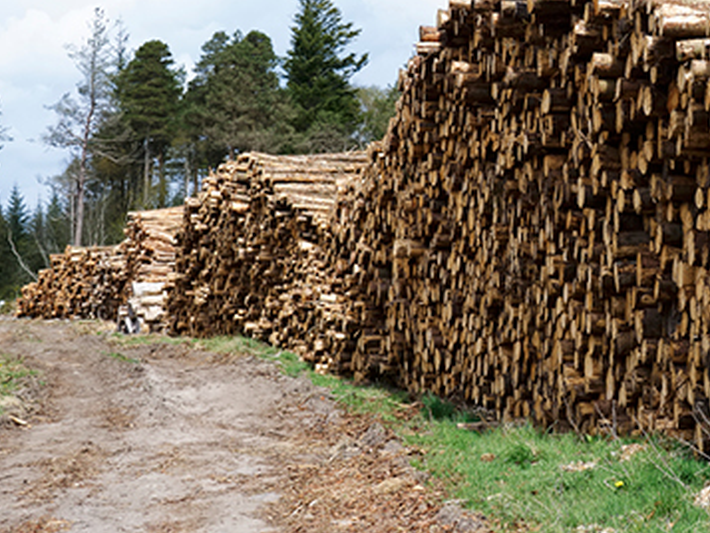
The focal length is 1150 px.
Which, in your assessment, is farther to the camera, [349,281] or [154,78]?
[154,78]

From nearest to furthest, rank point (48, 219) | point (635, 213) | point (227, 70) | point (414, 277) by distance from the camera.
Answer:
point (635, 213), point (414, 277), point (227, 70), point (48, 219)

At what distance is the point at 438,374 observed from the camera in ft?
47.2

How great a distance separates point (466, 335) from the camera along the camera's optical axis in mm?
13183

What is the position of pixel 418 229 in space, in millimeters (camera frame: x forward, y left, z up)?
(14854, -831, 474)

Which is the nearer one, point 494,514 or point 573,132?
point 494,514

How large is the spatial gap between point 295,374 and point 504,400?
6352 mm

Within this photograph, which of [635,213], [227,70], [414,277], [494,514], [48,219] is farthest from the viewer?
[48,219]

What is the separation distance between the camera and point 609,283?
30.2 feet

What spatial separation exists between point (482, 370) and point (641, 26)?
5532 mm

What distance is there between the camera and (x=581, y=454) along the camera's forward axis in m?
8.64

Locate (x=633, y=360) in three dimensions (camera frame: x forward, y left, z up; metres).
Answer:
(8.90, -2.19, -0.75)

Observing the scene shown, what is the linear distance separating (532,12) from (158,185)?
49.3 meters

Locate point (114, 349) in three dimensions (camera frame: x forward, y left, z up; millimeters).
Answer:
(23475, 4495, -1555)

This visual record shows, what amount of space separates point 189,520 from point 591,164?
411 centimetres

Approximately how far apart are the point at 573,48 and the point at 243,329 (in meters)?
15.6

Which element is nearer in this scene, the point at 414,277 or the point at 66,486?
the point at 66,486

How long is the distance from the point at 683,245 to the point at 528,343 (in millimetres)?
3307

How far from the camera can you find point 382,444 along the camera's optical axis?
436 inches

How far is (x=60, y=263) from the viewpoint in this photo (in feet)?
128

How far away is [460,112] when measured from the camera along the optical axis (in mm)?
13198

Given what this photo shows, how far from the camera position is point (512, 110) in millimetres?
11245

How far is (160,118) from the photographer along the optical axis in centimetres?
5748
